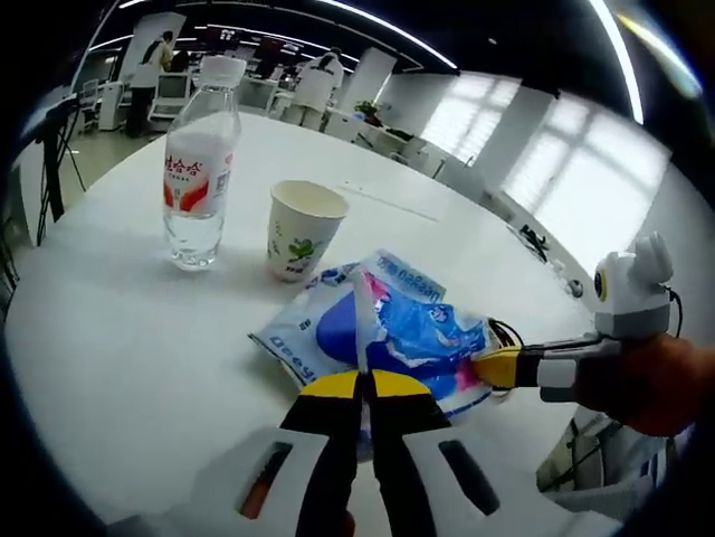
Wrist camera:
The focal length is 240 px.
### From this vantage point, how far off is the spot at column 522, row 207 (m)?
Somewhere near 2.316 m.

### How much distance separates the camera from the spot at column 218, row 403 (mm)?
Roughly 114 mm from the viewpoint.

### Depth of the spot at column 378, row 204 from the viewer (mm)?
Around 503 mm.

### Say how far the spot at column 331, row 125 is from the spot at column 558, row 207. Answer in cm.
Approximately 292.3 cm.

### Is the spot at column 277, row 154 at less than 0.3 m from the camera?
No.

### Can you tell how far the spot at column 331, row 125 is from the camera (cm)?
Depth: 266.0 cm.

